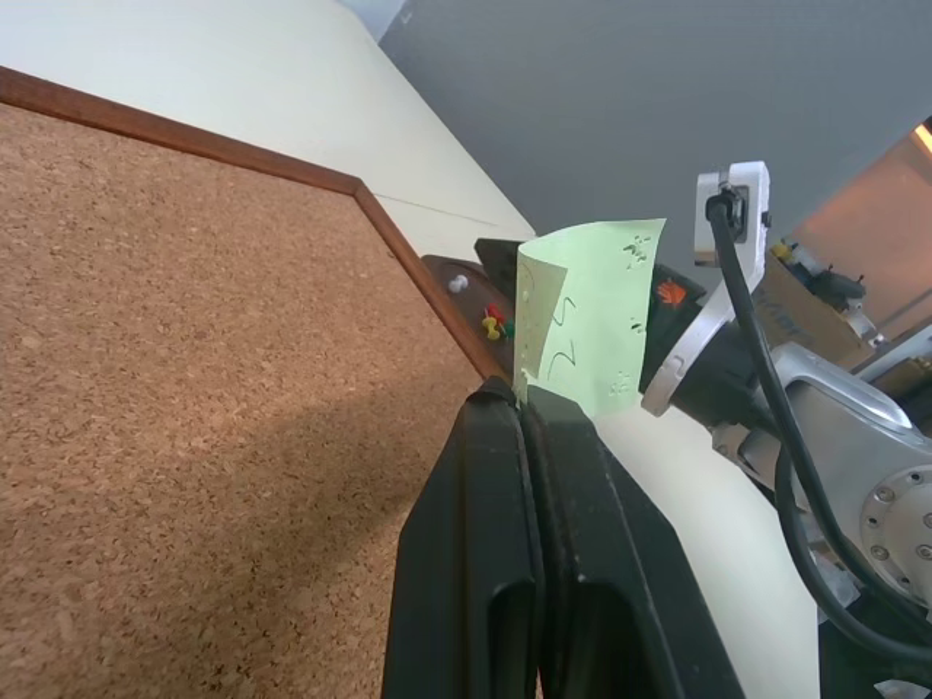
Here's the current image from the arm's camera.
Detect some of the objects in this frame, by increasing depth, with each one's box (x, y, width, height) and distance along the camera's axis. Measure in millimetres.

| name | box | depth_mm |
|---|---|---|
| cork board | [0, 105, 479, 594] | 156 |
| brown tray | [421, 255, 93, 124] | 323 |

